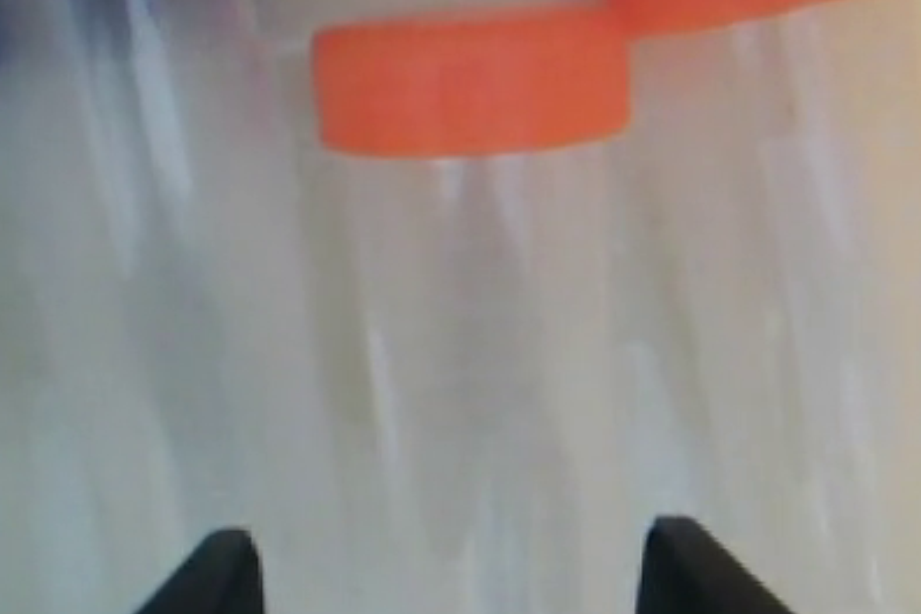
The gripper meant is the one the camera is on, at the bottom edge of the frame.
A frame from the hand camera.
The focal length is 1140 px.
How far do the fingertips need to slide left or right to match up with the straddled orange-capped tube @ <473, 82>? (in mm) Answer: right: 3
How much farther forward along the approach axis is the straddled orange-capped tube @ <473, 82> than the fingertips? (in mm) Digits only. Answer: 28
